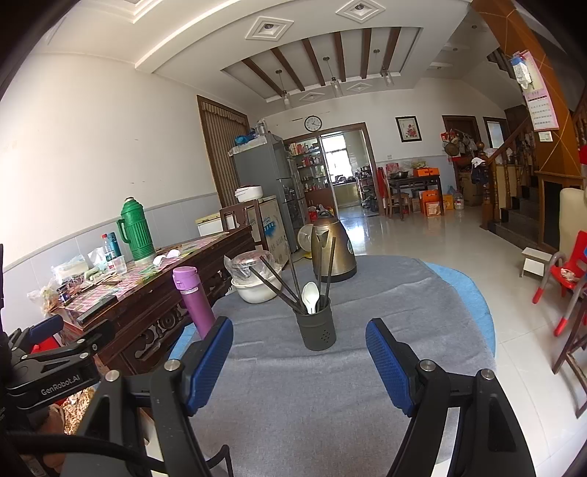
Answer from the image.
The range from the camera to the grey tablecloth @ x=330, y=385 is 36.0 centimeters.
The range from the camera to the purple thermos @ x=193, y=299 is 52.2 centimeters.
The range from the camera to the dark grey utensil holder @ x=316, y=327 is 43.9 centimeters.
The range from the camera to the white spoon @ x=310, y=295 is 48.7 centimeters.
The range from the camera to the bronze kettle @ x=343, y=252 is 73.6 centimeters.
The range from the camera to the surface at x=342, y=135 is 422.5 centimeters.
